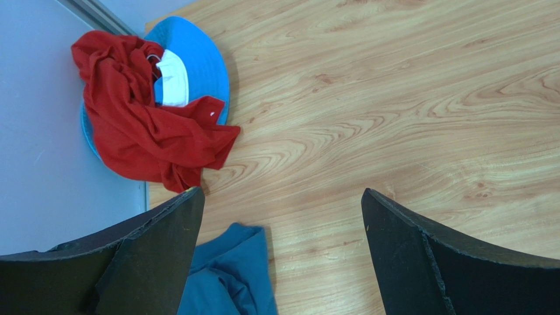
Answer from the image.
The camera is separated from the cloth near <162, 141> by 349 millimeters.
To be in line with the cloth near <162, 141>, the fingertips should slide 150 millimeters to the left.
